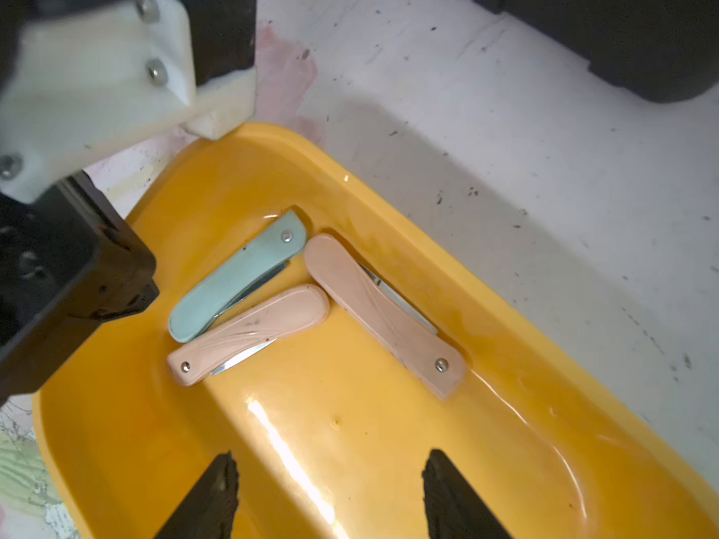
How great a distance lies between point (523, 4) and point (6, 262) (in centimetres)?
23.4

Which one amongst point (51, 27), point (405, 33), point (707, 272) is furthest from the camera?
point (405, 33)

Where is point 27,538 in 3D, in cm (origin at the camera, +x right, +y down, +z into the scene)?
(-21.2, 16.0, 19.6)

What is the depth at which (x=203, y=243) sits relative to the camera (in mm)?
179

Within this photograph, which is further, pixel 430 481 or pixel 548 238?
pixel 548 238

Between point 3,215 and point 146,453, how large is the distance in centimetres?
13.2

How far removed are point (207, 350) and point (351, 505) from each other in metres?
0.106

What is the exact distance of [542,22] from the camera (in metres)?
0.186

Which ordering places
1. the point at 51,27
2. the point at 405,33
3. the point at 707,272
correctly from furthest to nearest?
the point at 405,33 > the point at 707,272 > the point at 51,27

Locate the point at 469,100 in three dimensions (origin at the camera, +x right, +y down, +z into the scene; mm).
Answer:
(58, -85, 197)

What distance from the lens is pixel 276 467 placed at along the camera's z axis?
6.97 inches

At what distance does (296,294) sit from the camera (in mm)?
180

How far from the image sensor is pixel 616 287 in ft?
0.562

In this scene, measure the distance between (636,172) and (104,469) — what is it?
0.279 meters

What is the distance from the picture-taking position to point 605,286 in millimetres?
172

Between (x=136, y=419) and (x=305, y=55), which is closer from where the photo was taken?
(x=136, y=419)

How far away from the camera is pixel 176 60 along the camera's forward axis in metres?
0.100

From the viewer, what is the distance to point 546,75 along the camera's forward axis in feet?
0.632

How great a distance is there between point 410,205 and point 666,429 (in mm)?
143

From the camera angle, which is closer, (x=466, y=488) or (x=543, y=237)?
(x=466, y=488)

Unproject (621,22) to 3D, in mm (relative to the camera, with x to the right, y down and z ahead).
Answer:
(106, -94, 155)

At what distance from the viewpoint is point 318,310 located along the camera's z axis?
18.0cm

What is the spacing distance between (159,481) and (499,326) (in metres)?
0.171
